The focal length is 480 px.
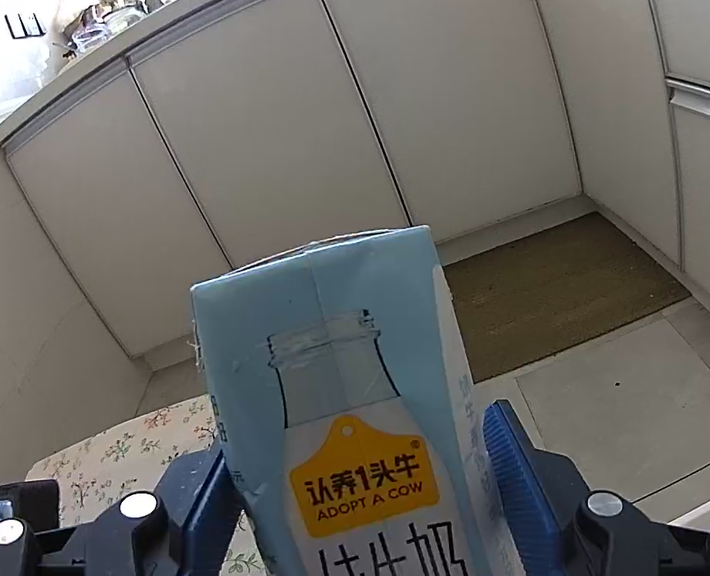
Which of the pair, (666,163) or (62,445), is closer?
(666,163)

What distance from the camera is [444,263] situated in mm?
1089

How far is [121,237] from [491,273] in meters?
0.837

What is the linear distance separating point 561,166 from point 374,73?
0.452m

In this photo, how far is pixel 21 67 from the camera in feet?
3.173

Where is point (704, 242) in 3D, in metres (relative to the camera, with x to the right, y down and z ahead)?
(0.508, -0.069, 0.555)

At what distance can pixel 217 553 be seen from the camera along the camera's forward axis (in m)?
0.079

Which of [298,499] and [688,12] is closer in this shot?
[298,499]

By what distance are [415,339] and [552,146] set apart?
989 mm

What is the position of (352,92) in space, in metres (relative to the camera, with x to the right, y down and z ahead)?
(-0.007, -0.379, 0.867)

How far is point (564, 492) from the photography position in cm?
7.9

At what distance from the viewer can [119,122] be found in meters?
0.862

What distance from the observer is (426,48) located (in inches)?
32.61

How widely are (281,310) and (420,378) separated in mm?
29

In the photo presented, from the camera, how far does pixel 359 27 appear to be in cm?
80.4

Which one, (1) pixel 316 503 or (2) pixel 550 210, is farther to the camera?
(2) pixel 550 210

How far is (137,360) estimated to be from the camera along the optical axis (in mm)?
1191
